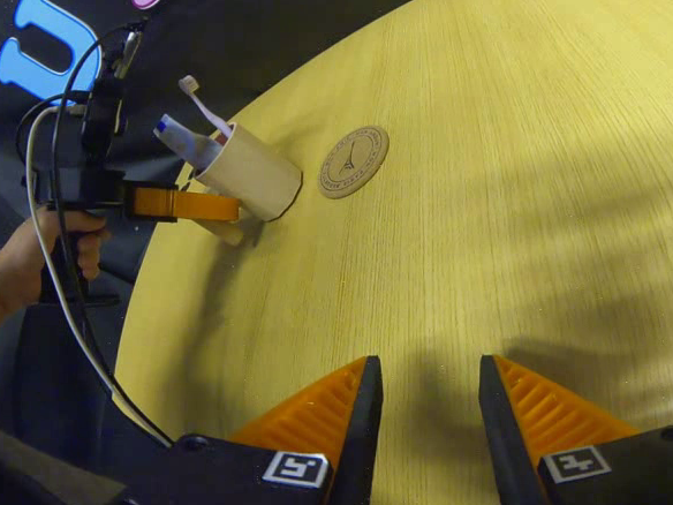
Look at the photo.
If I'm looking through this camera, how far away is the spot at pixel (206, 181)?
0.366 metres
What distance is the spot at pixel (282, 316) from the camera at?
0.331 metres
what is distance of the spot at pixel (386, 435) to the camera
0.206 metres
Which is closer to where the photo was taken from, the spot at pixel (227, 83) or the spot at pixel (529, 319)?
the spot at pixel (529, 319)
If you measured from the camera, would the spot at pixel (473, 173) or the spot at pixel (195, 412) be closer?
the spot at pixel (473, 173)
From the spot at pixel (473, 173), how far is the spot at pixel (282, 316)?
0.214 metres
